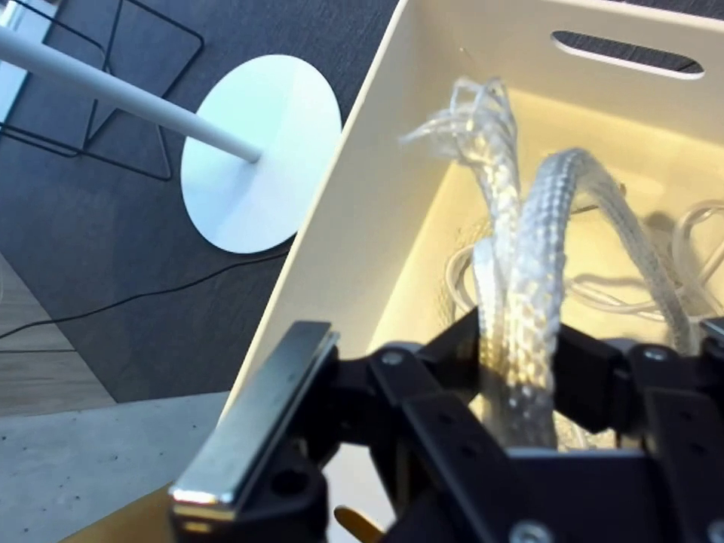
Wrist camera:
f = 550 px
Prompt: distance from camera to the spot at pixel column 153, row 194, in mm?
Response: 1880 millimeters, roughly.

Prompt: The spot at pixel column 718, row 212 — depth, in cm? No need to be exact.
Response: About 40 centimeters from the camera.

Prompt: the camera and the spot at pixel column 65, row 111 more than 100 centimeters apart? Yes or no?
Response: Yes

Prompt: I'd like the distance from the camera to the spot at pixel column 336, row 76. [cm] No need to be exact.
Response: It's about 152 centimeters away.

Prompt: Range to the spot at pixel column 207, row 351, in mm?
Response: The depth is 1669 millimeters.

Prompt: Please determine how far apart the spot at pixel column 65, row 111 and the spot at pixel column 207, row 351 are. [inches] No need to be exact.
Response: 48 inches or so.

